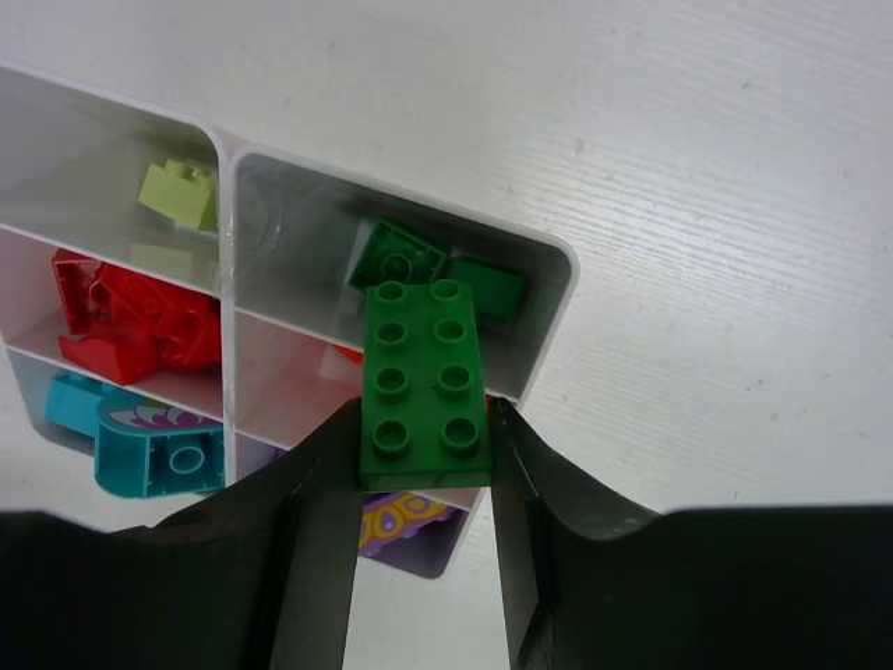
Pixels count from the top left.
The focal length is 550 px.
Which direction, right or left, in the image should the yellow-green lego at column 177, row 189 be carried to place it onto the green brick at column 426, row 433?
=> right
If someone looks at this photo as it is, which side, right or left, should they search for the yellow-green lego at column 177, row 189?
=> left
